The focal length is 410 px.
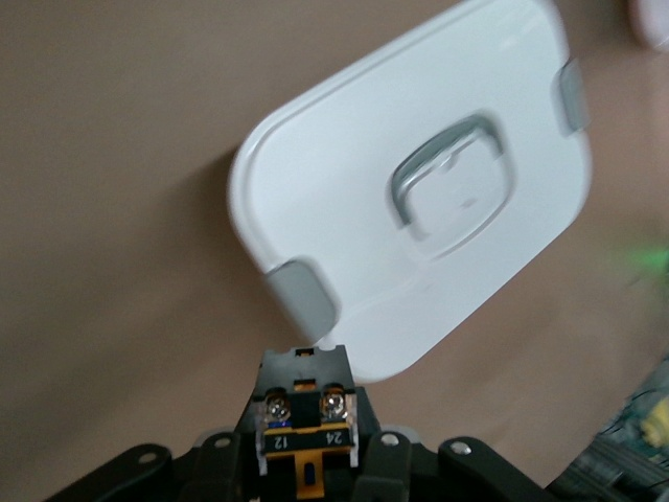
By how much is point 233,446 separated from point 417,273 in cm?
25.2

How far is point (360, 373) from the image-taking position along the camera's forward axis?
0.336m

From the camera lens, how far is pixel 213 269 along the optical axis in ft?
1.368

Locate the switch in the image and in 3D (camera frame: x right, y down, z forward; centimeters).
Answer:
(305, 412), at (-0.9, 4.5, 11.6)

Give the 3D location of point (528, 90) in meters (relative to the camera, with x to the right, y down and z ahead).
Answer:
(0.171, -0.148, 0.361)

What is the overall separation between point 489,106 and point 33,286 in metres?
0.424

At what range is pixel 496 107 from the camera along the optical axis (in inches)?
13.70

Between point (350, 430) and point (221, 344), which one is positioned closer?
point (350, 430)

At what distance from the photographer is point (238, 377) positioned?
452mm

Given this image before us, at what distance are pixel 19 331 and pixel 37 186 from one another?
0.417 feet

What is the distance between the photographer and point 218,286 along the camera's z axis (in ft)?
1.388

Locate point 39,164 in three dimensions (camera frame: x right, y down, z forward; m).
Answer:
(-0.249, -0.076, 0.335)

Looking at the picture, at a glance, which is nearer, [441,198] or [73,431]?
[441,198]

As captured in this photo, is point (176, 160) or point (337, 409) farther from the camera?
point (176, 160)

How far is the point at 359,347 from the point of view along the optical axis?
1.085 ft

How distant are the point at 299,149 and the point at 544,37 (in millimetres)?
254

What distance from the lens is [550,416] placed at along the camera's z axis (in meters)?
0.737

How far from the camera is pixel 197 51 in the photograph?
0.373 m
